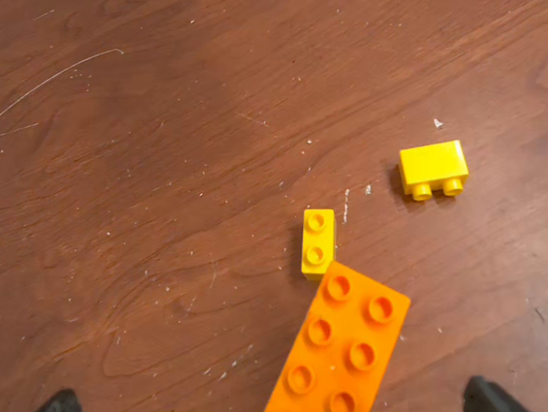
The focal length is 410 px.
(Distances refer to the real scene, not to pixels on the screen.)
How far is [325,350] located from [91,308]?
6.17 inches

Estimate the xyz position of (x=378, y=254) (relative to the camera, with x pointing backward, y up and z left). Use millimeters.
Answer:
(-223, -23, -56)

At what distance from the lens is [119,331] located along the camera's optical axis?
0.803ft

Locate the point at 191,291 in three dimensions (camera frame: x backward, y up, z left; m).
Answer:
(-0.241, -0.044, 0.047)

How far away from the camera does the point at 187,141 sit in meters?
0.269

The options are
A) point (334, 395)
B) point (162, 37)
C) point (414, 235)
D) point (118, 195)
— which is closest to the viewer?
point (334, 395)

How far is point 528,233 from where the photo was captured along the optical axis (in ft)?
0.686

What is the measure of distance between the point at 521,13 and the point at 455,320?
0.581ft

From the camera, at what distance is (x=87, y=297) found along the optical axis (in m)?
0.255

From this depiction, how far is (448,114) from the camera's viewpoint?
235 mm

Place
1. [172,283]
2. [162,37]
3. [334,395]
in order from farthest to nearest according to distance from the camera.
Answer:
[162,37] > [172,283] > [334,395]

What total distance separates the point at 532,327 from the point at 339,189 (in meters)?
0.112

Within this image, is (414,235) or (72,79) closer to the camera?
(414,235)

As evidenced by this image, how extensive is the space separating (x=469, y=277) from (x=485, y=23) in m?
0.147

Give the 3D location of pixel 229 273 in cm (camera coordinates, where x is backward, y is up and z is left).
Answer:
(-23.9, -3.5, 2.5)

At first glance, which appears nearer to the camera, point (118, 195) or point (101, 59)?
point (118, 195)

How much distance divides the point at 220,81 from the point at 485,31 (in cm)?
17.1

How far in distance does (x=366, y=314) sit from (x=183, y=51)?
0.713ft

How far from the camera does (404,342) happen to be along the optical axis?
209 millimetres

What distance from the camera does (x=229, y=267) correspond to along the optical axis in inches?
9.43

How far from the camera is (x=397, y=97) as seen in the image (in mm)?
245

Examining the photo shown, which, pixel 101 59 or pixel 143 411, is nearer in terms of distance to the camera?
pixel 143 411

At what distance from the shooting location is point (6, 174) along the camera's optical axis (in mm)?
298
